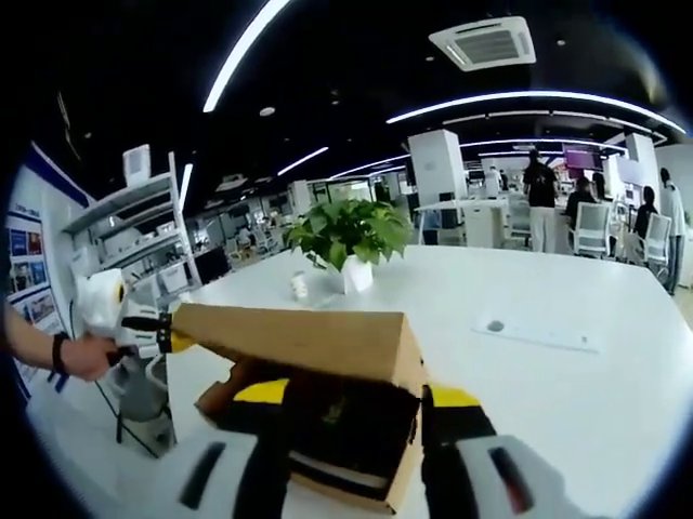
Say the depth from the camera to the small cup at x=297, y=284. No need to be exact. 30 inches
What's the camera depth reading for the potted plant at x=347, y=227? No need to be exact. 25 inches
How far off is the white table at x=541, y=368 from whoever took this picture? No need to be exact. 10 inches
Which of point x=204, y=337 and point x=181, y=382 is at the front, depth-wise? point x=204, y=337
